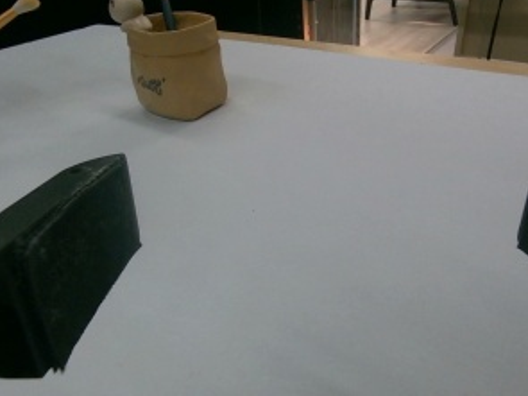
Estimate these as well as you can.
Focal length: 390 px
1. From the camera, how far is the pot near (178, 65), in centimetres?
31.3cm
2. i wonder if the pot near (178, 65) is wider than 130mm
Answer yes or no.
no
